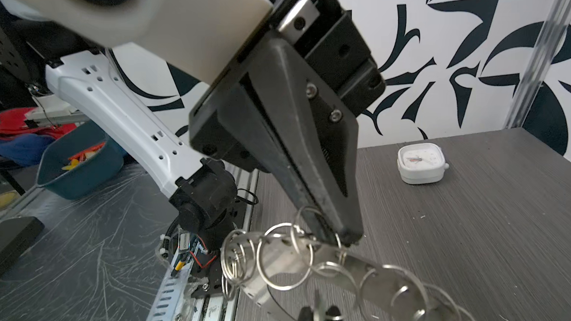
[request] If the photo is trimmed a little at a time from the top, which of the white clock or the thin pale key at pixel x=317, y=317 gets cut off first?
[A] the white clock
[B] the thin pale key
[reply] A
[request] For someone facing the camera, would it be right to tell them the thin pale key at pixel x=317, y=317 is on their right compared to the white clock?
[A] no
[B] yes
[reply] B
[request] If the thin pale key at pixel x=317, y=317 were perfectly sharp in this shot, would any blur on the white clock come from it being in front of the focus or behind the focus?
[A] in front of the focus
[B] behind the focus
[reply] B
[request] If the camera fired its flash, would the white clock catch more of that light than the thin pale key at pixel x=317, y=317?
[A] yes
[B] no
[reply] B
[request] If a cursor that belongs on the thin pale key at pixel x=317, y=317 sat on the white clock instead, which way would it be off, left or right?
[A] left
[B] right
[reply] B
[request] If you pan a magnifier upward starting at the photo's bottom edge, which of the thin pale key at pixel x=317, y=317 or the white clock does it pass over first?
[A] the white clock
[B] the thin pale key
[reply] B
